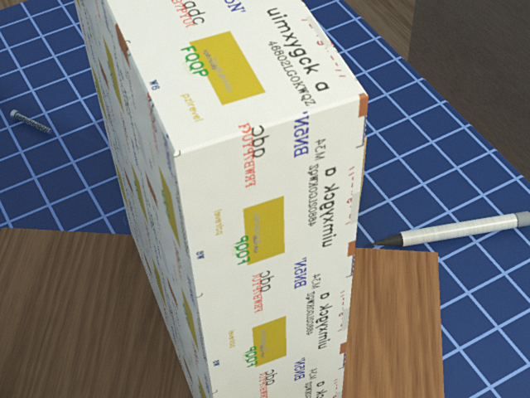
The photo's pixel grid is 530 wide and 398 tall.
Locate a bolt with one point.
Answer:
(29, 121)

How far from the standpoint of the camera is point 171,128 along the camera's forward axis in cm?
23.0

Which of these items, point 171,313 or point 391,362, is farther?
point 391,362

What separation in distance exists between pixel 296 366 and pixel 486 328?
0.535 ft

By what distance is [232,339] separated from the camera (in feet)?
1.000

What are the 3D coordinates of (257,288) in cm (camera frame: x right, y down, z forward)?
(-0.3, 3.0, 28.6)

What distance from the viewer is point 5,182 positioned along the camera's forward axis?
53.9 cm

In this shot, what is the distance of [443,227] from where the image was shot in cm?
49.4

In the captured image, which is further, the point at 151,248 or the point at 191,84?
the point at 151,248

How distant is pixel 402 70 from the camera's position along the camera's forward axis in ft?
1.952

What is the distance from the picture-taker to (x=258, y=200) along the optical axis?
0.252 metres

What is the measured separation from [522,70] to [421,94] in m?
0.257

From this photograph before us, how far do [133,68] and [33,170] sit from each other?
317 millimetres

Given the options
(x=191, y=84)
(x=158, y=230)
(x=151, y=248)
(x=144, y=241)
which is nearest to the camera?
(x=191, y=84)

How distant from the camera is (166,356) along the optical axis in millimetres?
456

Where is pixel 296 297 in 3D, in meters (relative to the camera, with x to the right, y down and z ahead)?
(0.011, 0.034, 0.301)

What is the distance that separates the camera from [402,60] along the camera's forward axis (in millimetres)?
601

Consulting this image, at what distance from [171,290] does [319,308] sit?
7.7cm
